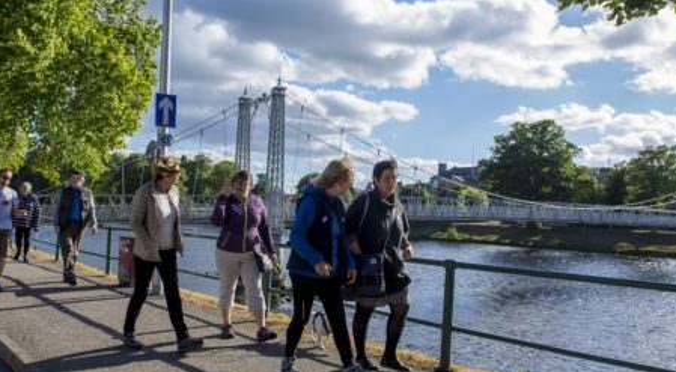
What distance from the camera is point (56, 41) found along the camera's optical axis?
16.7 m

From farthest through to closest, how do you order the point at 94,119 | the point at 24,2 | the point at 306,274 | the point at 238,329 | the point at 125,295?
the point at 94,119 → the point at 24,2 → the point at 125,295 → the point at 238,329 → the point at 306,274

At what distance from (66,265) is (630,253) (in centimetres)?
6653

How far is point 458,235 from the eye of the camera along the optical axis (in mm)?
76686

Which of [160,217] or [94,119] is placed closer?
[160,217]

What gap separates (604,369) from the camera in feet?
55.3

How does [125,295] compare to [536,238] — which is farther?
[536,238]

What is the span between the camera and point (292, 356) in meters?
5.37

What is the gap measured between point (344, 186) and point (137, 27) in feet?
60.0

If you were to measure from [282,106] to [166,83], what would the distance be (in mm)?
40651

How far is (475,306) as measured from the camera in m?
28.0

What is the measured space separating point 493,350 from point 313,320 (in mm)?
12259

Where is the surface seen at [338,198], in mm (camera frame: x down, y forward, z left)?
(88, 5305, 1)

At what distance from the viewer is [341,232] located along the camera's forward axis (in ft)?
17.2

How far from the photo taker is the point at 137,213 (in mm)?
6108

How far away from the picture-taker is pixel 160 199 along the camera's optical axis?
6.28 meters

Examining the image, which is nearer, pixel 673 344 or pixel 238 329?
pixel 238 329

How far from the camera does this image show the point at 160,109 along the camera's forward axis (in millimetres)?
9917

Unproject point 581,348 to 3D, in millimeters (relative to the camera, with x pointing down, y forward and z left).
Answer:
(4377, 19813, -6556)

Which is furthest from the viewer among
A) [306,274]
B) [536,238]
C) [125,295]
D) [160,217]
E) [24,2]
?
[536,238]

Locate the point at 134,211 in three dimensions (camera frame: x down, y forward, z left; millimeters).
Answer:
(216, 6072, 1718)

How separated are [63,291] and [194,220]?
100 feet

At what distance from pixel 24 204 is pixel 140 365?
9.07 m
